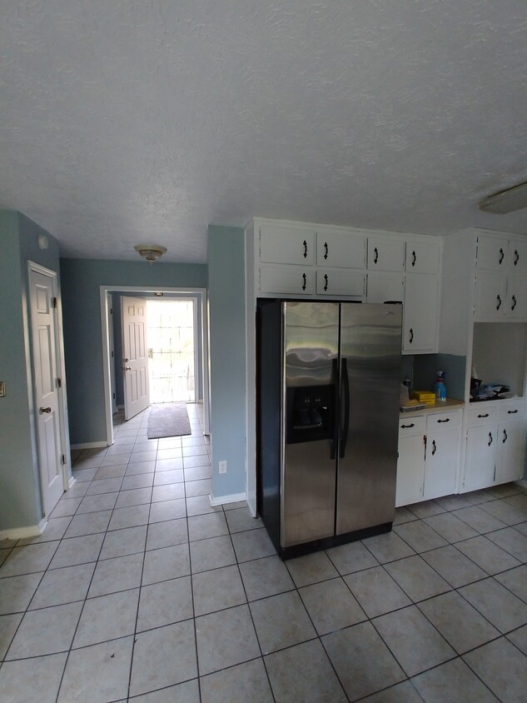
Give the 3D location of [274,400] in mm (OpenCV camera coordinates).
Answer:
(75, 335, 2072)

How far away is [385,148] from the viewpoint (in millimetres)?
1378

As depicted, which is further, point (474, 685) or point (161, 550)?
point (161, 550)

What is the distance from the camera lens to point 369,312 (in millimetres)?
2039

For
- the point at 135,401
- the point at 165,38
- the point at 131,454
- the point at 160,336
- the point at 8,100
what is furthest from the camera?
the point at 160,336

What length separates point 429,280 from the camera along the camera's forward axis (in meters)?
2.83

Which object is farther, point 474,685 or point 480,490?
point 480,490

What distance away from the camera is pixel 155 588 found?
73.4 inches

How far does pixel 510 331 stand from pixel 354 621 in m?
2.96

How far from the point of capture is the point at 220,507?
2.70 meters

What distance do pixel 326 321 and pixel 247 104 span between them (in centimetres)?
121

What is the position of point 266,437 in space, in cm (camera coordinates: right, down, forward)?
(3, 65, 228)

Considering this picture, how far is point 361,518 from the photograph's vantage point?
2225 millimetres

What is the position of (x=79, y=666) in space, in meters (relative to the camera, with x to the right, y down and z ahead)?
(-0.88, 1.50, 1.43)

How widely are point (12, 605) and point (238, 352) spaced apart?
6.96ft

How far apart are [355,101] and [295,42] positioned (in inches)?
12.8

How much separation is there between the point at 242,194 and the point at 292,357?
1.07m

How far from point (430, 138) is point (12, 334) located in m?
2.82

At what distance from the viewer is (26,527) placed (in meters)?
2.30

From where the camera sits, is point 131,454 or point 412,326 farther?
point 131,454

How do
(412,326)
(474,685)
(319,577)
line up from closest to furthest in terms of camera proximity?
(474,685), (319,577), (412,326)

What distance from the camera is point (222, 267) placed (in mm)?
2537

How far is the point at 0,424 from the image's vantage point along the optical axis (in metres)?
2.21
